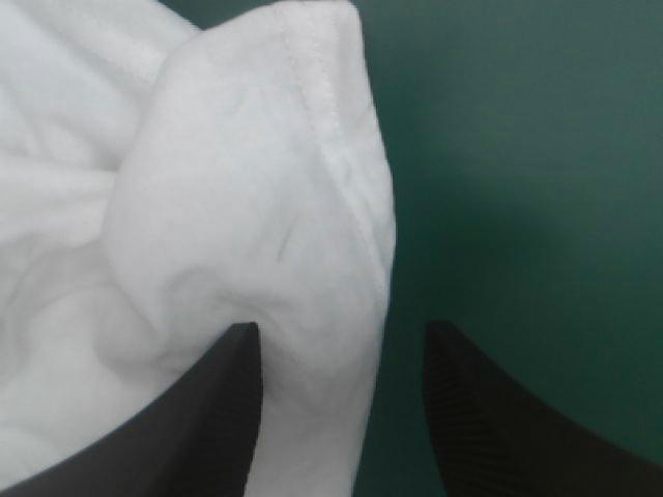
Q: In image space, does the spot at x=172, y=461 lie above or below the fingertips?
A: Below
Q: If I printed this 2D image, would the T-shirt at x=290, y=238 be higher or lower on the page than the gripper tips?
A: Higher
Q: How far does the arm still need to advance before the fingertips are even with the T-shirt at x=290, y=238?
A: About 1.6 cm
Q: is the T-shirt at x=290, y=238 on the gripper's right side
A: No
